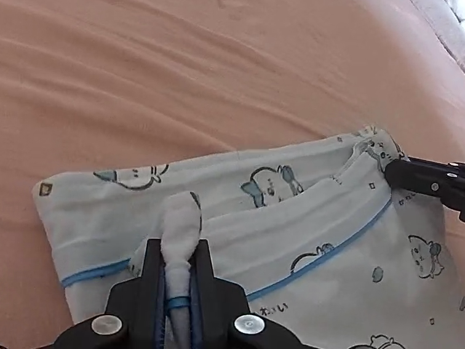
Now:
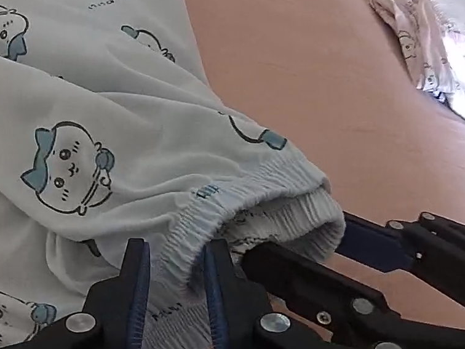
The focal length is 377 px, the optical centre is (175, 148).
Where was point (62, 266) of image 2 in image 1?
out of view
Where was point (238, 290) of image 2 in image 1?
on the gripper
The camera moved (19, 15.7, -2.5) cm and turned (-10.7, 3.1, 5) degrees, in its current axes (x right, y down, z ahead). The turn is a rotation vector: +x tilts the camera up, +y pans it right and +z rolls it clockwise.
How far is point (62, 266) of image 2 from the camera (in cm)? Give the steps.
Match in image 1: out of view, so can't triangulate
Depth: about 12.8 cm
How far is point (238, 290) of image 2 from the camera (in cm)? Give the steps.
Match in image 1: it moves with the camera, so can't triangulate
Depth: about 9.4 cm
